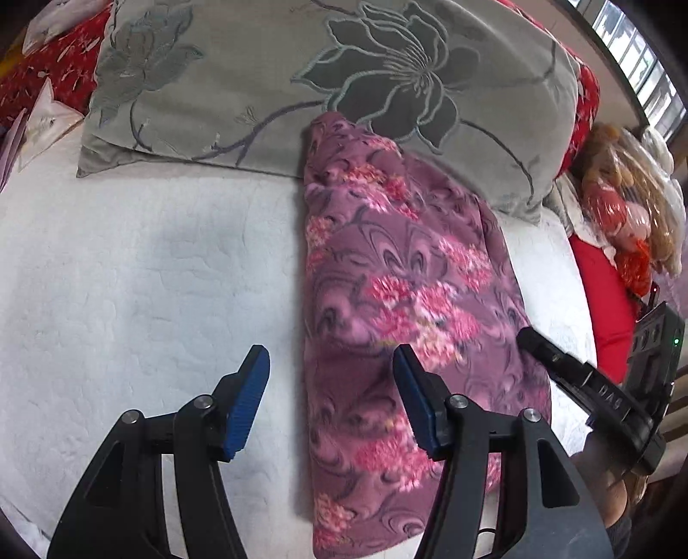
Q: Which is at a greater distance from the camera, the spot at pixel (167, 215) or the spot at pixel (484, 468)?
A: spot at pixel (167, 215)
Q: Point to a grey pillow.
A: (301, 78)
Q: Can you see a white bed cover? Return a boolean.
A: true
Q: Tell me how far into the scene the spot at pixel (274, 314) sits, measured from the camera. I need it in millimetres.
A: 180
